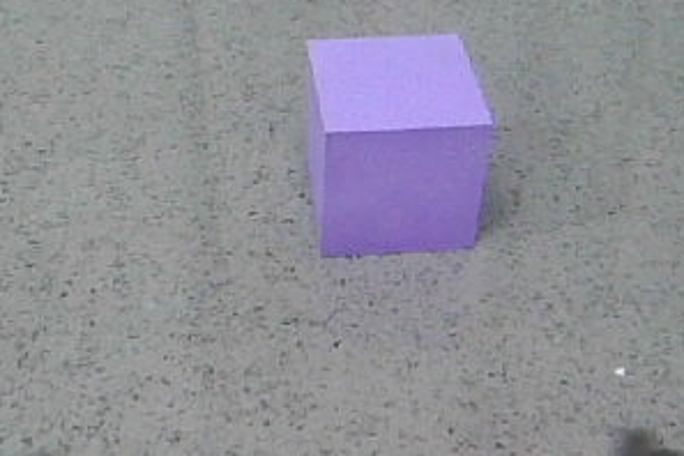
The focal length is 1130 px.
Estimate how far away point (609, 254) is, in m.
0.439
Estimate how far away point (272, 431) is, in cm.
37.2
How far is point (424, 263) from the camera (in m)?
0.433
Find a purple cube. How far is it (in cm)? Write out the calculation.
Location: (401, 132)
Opposite edges: (396, 38), (406, 250)
Apparent size = sqrt((406 - 396)**2 + (250 - 38)**2) = 212 px
Actual size ~ 8.1 cm
Distance = focal length * actual size / apparent size = 1130 * 8.1 / 212 = 43.2 cm
